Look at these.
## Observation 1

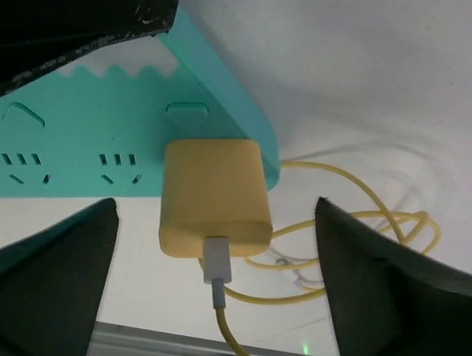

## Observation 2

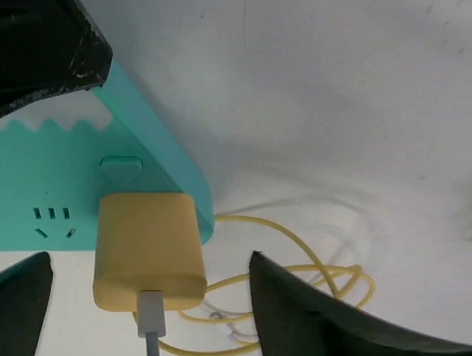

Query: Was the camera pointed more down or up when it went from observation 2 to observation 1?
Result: down
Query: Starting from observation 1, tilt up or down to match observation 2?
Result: up
